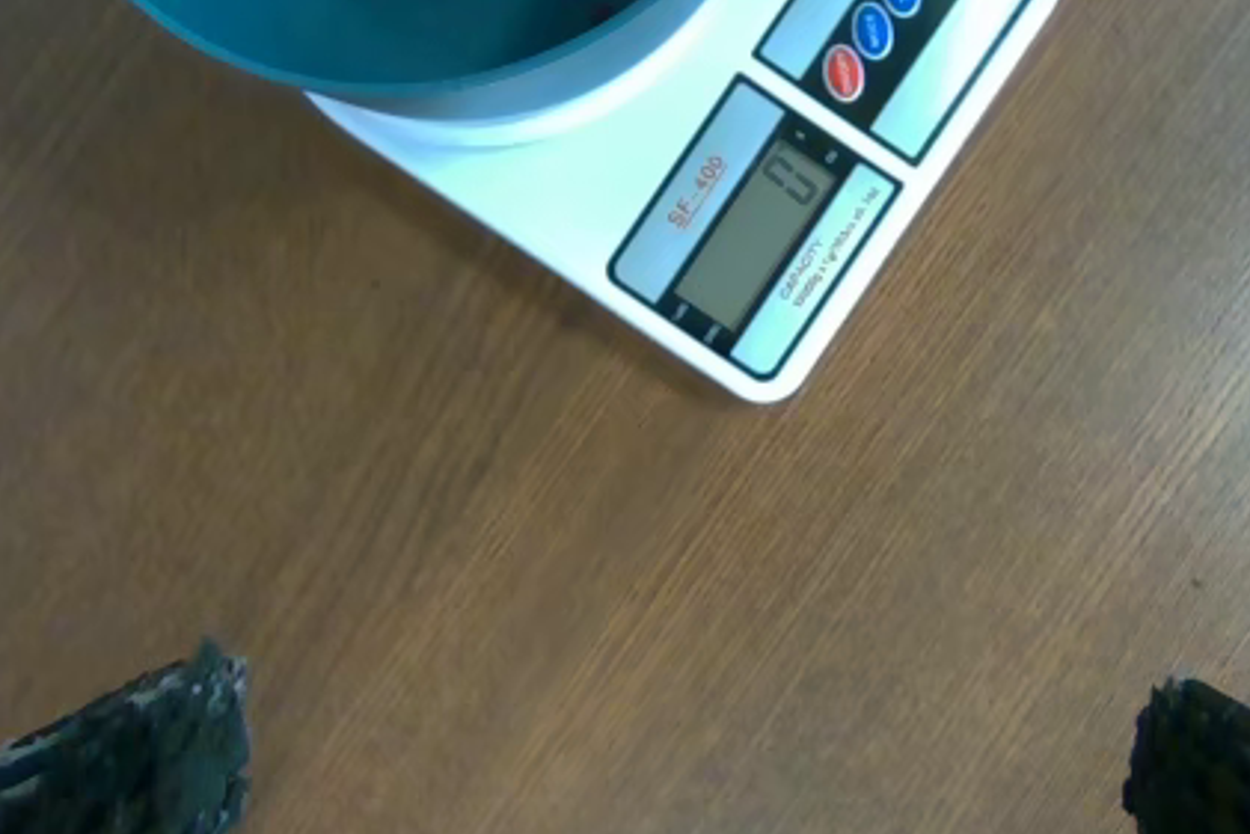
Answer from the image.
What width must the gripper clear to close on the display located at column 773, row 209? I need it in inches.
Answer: About 0.8 inches, judging by the image.
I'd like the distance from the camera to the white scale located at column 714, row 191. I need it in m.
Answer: Estimated at 0.268 meters.
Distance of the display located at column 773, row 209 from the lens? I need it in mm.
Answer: Depth: 269 millimeters.
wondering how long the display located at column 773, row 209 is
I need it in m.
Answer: Maybe 0.051 meters.
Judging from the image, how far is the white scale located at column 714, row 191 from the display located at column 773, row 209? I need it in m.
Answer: Estimated: 0.017 meters.
